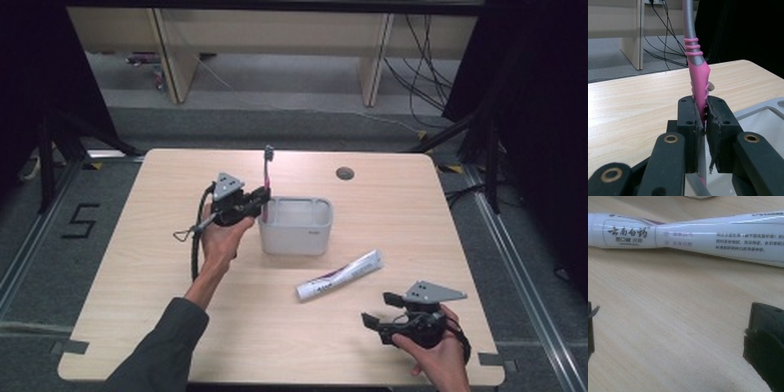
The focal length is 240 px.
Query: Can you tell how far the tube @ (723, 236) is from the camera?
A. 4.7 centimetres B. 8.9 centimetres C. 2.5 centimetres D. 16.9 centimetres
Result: D.
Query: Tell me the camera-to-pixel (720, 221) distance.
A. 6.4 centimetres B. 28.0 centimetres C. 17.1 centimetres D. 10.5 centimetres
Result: C.
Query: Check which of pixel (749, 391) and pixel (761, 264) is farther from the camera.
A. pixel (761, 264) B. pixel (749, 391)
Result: A.
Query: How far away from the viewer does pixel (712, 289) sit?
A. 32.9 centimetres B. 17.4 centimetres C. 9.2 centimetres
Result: B.
